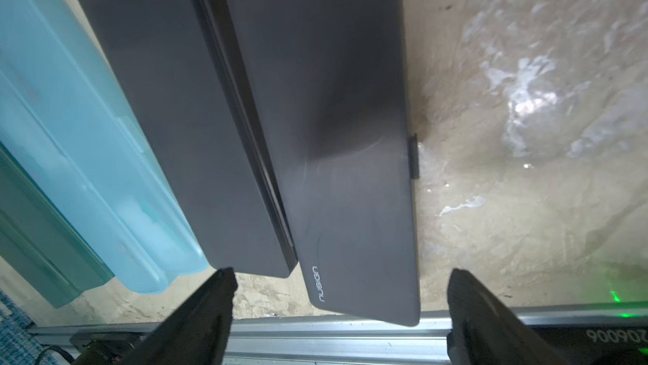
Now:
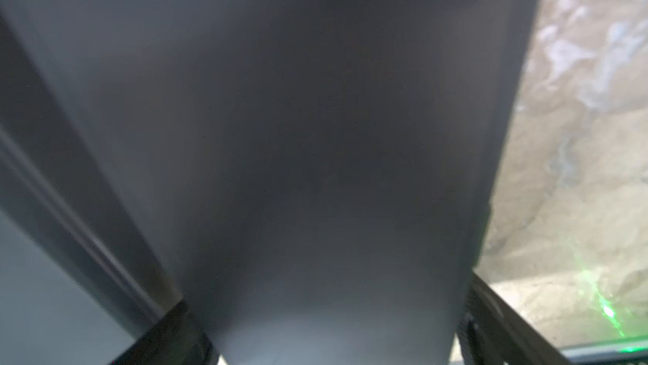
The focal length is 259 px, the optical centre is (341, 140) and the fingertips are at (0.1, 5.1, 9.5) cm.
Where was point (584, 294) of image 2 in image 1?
[558, 249]
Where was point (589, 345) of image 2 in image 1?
[578, 307]
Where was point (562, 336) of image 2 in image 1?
[551, 292]
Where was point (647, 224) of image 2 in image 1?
[587, 189]
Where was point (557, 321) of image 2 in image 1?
[543, 275]
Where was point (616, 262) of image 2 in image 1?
[574, 220]
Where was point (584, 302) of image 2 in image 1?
[560, 257]
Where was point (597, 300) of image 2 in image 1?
[570, 257]
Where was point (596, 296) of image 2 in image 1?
[568, 252]
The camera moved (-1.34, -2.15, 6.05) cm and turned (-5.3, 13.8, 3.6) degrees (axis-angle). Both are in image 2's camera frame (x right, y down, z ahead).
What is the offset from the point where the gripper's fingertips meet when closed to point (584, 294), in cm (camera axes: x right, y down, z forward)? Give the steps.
In image 1: (558, 249)
Lens distortion: small
Without the rotation = (558, 249) rotated by (5.3, -13.8, -3.6) degrees = (468, 199)
Parallax in x = 468 - 584 = -116 px
Pixels from centre = 468 - 341 = 127 px
Depth = (focal length * move right - pixels from centre * move ahead) / parallax = (259 * (-1.34) - 127 * 6.05) / (-116) = (-347.06 - 768.35) / (-116) = -1115.41 / (-116) = 9.6 cm
Right of the camera ~ 9.0 cm
Down from the camera ~ 5.4 cm
From the fingertips = (right, down, depth) - fingertips = (9.0, 5.4, 9.6) - (0.1, 5.1, 9.5) = (8.9, 0.3, 0.1) cm
Between the fingers? no
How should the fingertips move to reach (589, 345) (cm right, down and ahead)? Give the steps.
In image 1: (578, 307)
Lens distortion: small
Without the rotation = (578, 307) rotated by (5.3, -13.8, -3.6) degrees = (482, 242)
Parallax in x = 482 - 589 = -107 px
Pixels from centre = 482 - 341 = 141 px
Depth = (focal length * move right - pixels from centre * move ahead) / parallax = (259 * (-1.34) - 141 * 6.05) / (-107) = (-347.06 - 853.05) / (-107) = -1200.11 / (-107) = 11.2 cm
Right of the camera ~ 10.8 cm
Down from the camera ~ 8.3 cm
From the fingertips = (right, down, depth) - fingertips = (10.8, 8.3, 11.2) - (0.1, 5.1, 9.5) = (10.7, 3.2, 1.7) cm
Between the fingers? no
